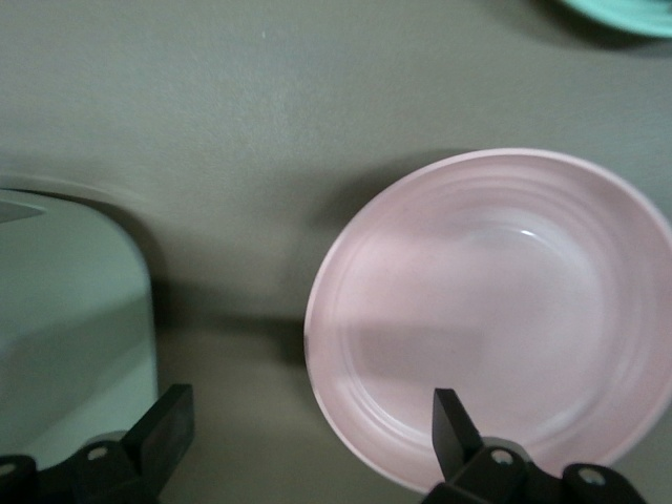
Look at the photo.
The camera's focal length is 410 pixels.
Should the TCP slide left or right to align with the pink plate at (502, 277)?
My answer: right.
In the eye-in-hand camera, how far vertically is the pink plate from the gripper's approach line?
Moving 1.8 inches up aligns it.
